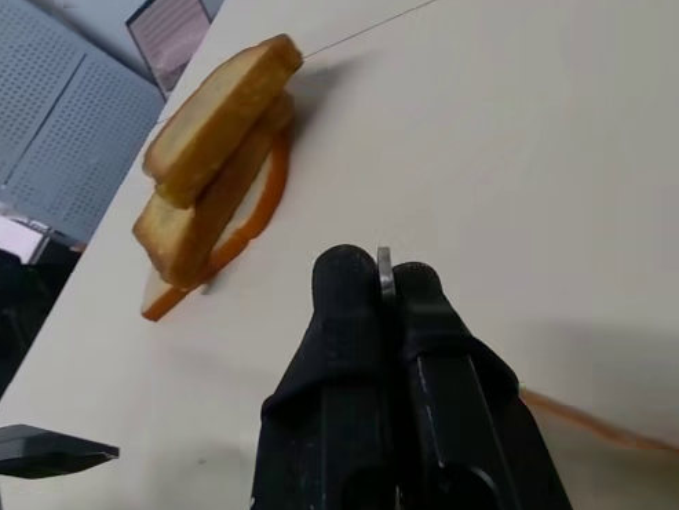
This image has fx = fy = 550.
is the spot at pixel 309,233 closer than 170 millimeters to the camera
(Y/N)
N
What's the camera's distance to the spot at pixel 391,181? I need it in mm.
roughly 247 millimeters
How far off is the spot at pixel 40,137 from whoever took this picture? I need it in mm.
roughly 1409 millimeters
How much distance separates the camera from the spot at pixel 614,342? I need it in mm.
roughly 139 millimeters
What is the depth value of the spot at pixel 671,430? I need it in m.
roughly 0.119 meters
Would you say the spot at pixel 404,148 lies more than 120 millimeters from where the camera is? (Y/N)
Y
